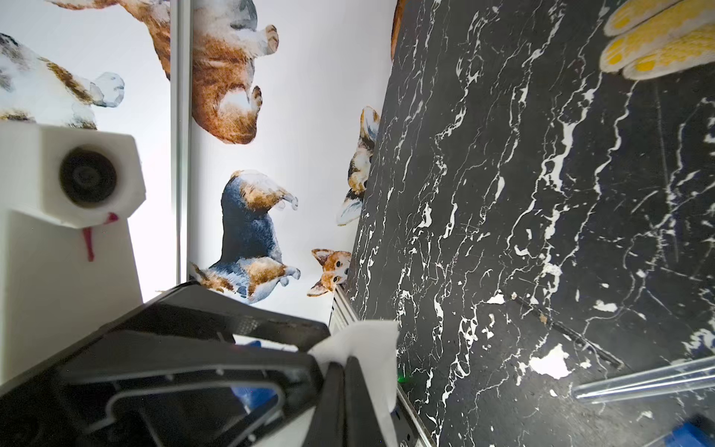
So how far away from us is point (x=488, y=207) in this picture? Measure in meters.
Roughly 0.323 meters.
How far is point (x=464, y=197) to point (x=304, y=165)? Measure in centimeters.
My estimate is 37.4 centimeters.
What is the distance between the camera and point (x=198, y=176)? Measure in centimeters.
That's 52.0 centimeters.
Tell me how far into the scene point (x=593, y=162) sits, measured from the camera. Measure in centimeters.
Roughly 23.0 centimeters from the viewpoint.
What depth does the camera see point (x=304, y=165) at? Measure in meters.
0.595 meters, roughly.
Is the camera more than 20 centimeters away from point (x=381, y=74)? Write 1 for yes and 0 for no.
1
